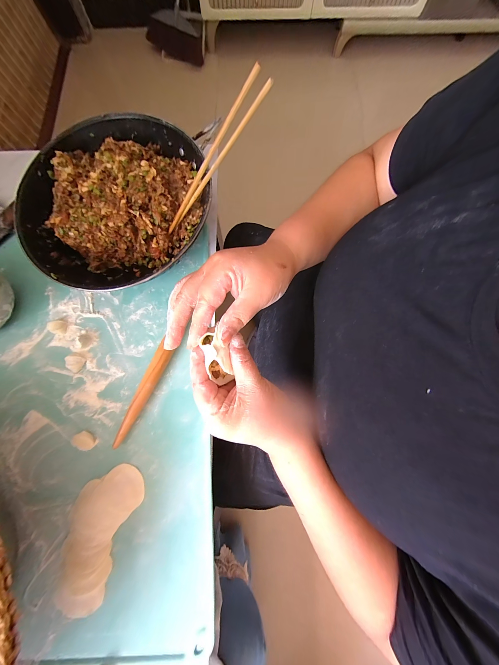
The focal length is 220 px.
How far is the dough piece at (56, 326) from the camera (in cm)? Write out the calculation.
Opposite edges: (46, 327), (68, 326)
Physical size ~ 3.8 cm
Size in the image = sqrt((68 - 46)**2 + (327 - 326)**2) = 22 px
Distance = focal length * physical size / size in the image = 220 * 3.8 / 22 = 38.0 cm
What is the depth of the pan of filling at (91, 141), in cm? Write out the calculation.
Opposite edges: (15, 199), (211, 199)
Physical size ~ 34.4 cm
Size in the image = 211 - 15 = 196 px
Distance = focal length * physical size / size in the image = 220 * 34.4 / 196 = 38.6 cm
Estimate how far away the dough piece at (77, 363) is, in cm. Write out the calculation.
Opposite edges: (64, 360), (86, 360)
Physical size ~ 3.8 cm
Size in the image = 86 - 64 = 22 px
Distance = focal length * physical size / size in the image = 220 * 3.8 / 22 = 38.0 cm
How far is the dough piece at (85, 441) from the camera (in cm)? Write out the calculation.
Opposite edges: (92, 433), (77, 448)
Physical size ~ 3.5 cm
Size in the image = sqrt((92 - 77)**2 + (448 - 433)**2) = 21 px
Distance = focal length * physical size / size in the image = 220 * 3.5 / 21 = 36.7 cm
